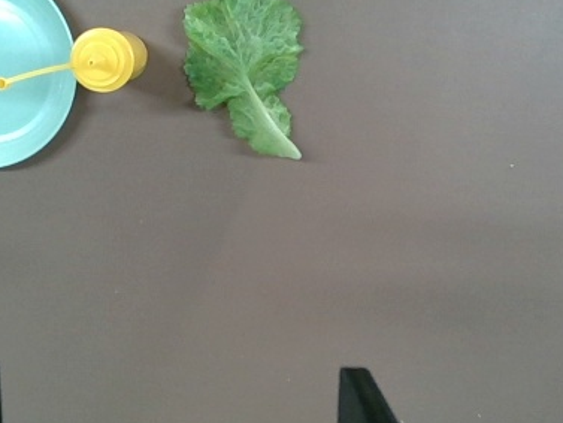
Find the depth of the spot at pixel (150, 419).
64.8 cm.

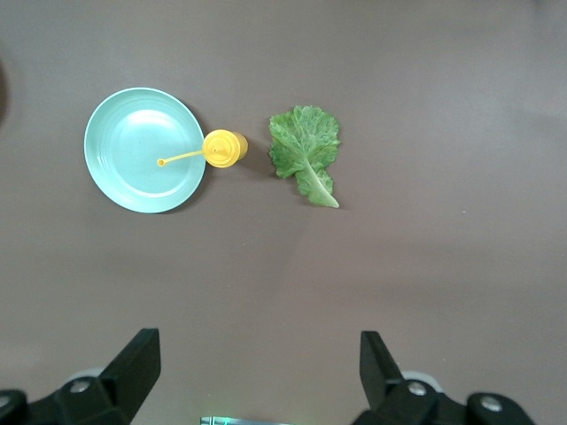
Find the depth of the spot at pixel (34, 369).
65.8 cm.

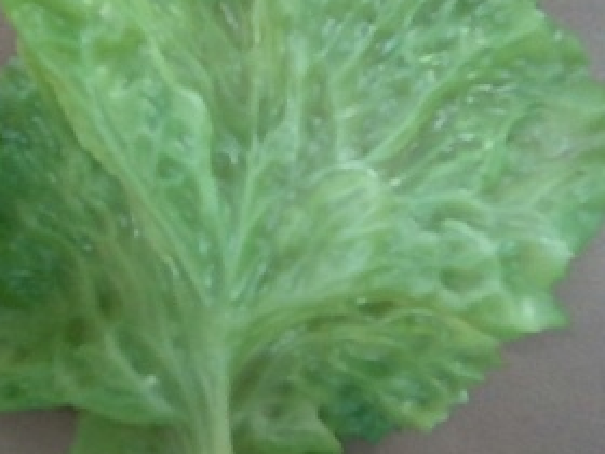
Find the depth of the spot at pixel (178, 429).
14.0 cm.

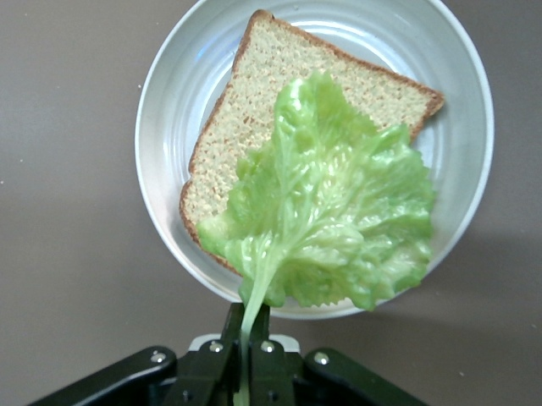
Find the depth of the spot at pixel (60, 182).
25.3 cm.

